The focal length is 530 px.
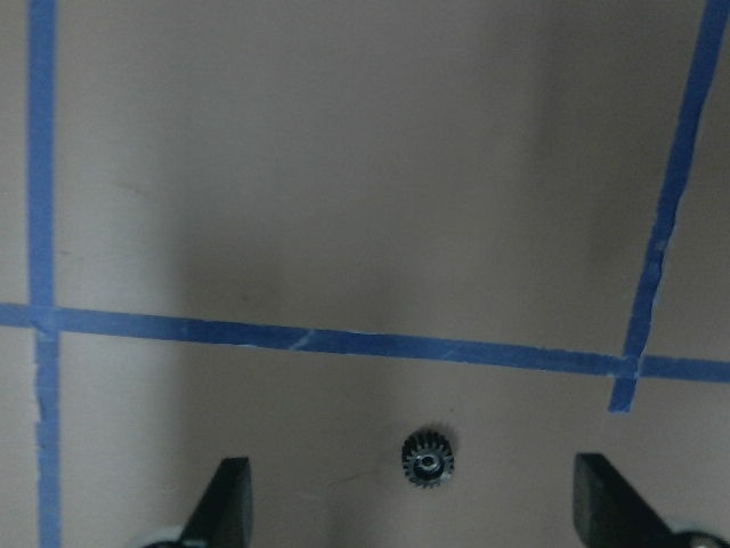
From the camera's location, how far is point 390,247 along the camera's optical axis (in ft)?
0.668

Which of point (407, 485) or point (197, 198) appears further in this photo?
point (407, 485)

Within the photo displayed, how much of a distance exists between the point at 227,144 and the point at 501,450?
0.548 feet

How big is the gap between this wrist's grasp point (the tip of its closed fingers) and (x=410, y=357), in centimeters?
5.9

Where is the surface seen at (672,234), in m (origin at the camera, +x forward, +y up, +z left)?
(0.206, 0.015, -0.118)

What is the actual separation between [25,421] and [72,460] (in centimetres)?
2.5

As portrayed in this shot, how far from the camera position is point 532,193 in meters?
0.201

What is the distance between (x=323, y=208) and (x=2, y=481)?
17.8 centimetres

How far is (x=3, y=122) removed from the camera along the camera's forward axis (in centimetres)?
18.8

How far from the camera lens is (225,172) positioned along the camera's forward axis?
195mm

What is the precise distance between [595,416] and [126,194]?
20.9 cm

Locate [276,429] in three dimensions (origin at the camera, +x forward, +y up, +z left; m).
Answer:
(0.220, -0.065, 0.039)

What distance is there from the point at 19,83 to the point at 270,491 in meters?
0.184

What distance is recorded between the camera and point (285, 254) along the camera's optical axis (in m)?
0.203

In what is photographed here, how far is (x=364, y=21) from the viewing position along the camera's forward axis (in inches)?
7.26

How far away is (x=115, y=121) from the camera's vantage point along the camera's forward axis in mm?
189

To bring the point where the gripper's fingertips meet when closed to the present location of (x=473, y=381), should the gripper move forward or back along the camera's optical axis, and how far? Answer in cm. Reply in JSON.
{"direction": "forward", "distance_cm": 5.8}

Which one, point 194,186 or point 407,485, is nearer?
point 194,186

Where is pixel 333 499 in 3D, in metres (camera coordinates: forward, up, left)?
(0.228, -0.098, 0.016)

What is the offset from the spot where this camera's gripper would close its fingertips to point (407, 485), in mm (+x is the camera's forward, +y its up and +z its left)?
(68, -34, -4)

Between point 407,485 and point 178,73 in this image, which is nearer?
point 178,73

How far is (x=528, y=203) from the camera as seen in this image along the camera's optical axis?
202 mm

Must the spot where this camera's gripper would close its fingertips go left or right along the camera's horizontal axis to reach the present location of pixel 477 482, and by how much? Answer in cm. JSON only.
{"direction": "right", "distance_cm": 3.5}

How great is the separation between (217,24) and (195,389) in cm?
13.8

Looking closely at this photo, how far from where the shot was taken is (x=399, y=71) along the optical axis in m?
0.189
